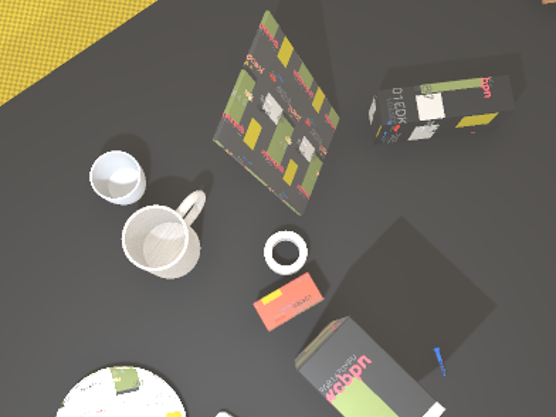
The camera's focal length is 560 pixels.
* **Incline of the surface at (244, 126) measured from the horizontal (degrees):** 64
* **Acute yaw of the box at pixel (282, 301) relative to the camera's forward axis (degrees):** 65
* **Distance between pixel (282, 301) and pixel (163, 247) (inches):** 6.1
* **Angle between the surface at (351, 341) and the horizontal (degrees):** 0
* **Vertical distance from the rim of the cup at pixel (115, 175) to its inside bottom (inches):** 1.6
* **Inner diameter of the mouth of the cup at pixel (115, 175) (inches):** 2.0
